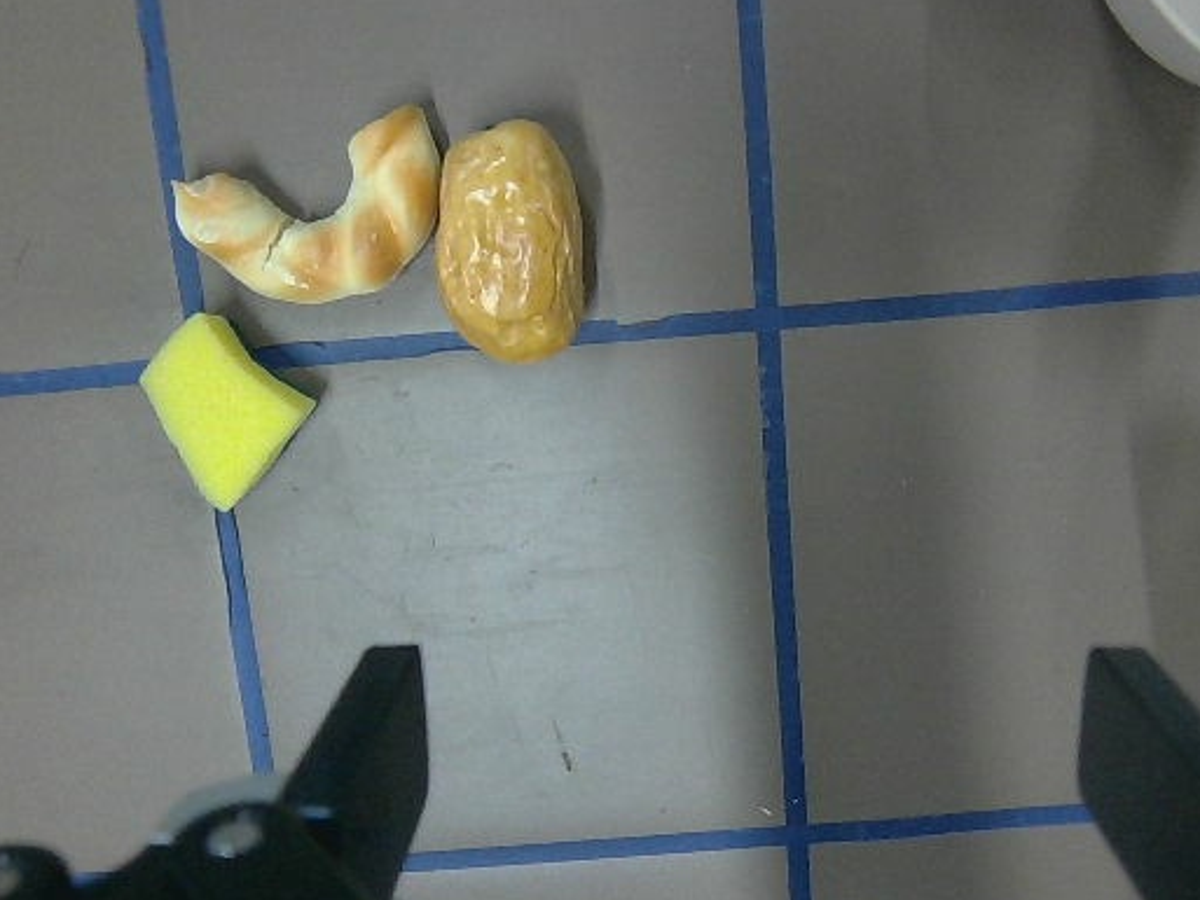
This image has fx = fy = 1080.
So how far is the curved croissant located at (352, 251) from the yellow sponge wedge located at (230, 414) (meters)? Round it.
0.08 meters
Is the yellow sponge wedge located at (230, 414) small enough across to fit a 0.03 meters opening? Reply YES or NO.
NO
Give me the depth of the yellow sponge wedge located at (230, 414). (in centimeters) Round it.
43 centimeters
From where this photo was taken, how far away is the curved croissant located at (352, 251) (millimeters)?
414 millimeters
